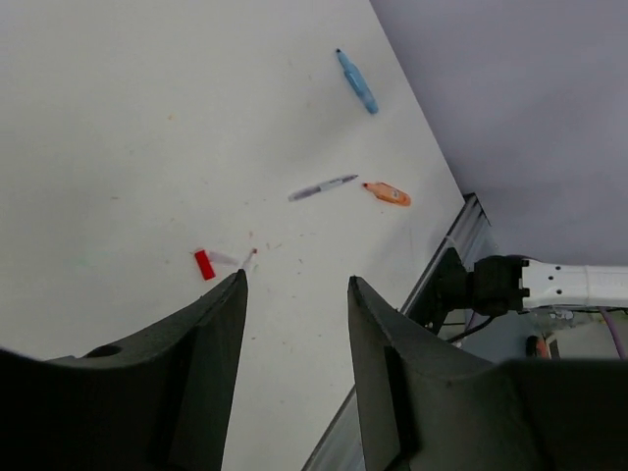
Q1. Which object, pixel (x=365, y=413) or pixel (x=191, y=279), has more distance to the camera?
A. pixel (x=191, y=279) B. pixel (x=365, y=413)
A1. A

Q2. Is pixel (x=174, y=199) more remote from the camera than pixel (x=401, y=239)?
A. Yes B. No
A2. B

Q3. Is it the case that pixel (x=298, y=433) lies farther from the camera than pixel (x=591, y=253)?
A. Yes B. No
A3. B

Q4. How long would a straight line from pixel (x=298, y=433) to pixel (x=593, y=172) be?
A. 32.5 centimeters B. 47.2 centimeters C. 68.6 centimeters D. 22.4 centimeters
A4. C

